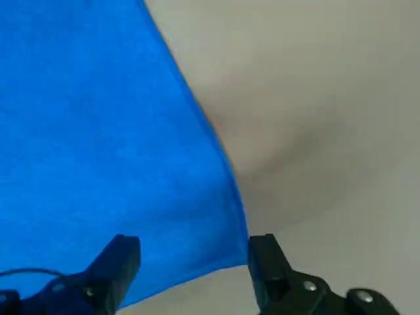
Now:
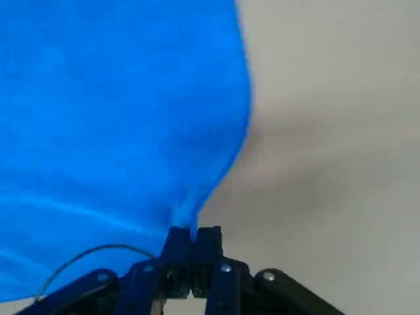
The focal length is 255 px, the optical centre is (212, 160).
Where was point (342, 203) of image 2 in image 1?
[325, 168]
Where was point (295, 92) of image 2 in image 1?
[229, 48]
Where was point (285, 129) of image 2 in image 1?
[230, 97]
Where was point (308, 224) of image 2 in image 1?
[292, 203]
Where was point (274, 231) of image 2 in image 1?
[254, 222]
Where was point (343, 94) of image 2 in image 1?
[289, 34]
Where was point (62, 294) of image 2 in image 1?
on the gripper
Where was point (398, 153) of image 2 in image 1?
[376, 91]
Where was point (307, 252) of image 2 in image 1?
[300, 236]
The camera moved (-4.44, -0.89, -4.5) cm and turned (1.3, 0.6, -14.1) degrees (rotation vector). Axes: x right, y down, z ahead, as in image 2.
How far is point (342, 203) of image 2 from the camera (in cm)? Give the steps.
In image 1: (325, 168)
Lens distortion: small
Without the rotation = (325, 168) rotated by (-1.3, -0.6, 14.1) degrees = (316, 201)
Shift in x = 316 - 342 = -26 px
Pixels from centre = 316 - 212 = 104 px
Depth = (focal length · move right - pixels from centre · move ahead) / shift = (255 · (-4.44) - 104 · (-4.5)) / (-26) = (-1132.2 - (-468)) / (-26) = -664.2 / (-26) = 25.5 cm
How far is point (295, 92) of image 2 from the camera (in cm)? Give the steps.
In image 1: (229, 48)
Lens distortion: small
Without the rotation = (229, 48) rotated by (-1.3, -0.6, 14.1) degrees = (252, 62)
Shift in x = 252 - 295 = -43 px
Pixels from centre = 252 - 212 = 40 px
Depth = (focal length · move right - pixels from centre · move ahead) / shift = (255 · (-4.44) - 40 · (-4.5)) / (-43) = (-1132.2 - (-180)) / (-43) = -952.2 / (-43) = 22.1 cm
